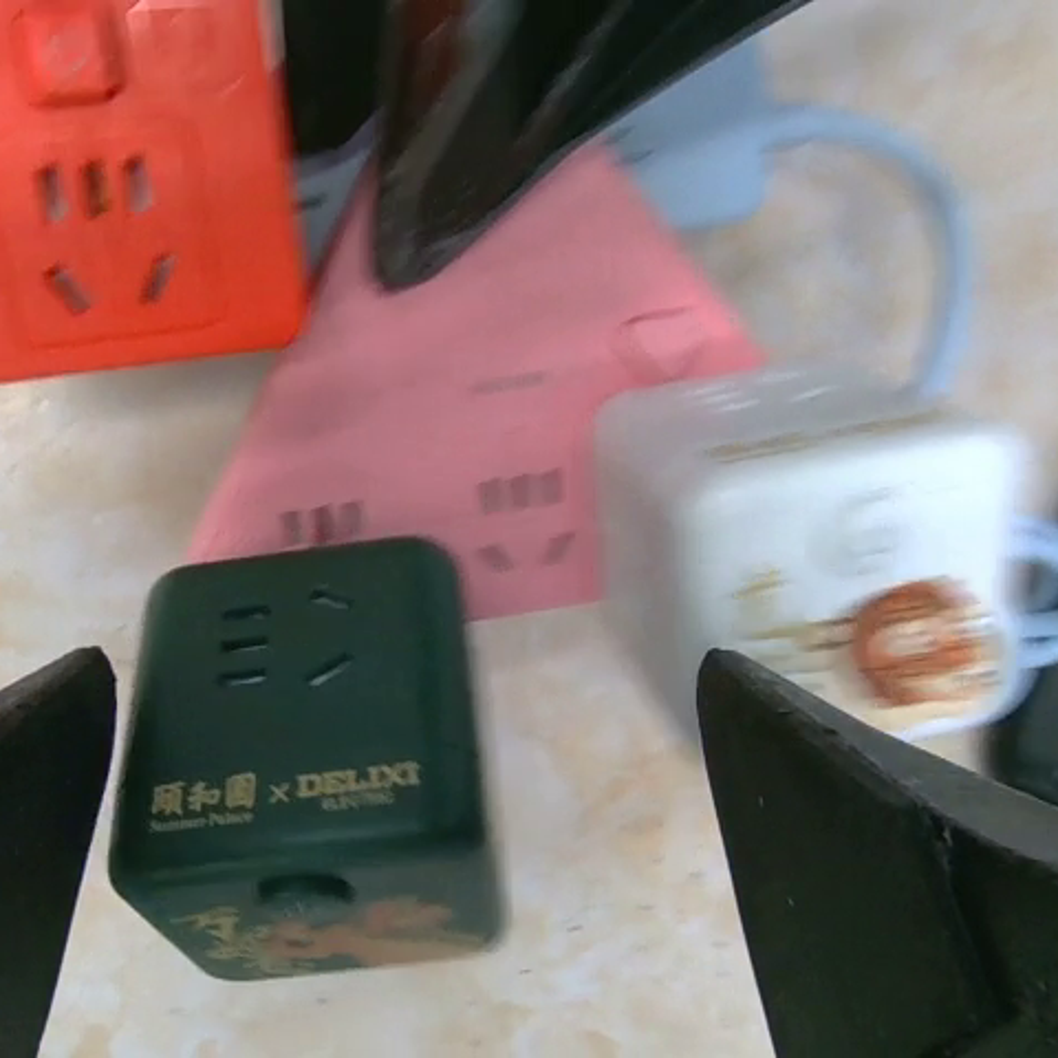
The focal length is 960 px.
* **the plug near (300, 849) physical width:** 5.5 cm
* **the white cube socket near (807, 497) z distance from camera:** 14.3 cm
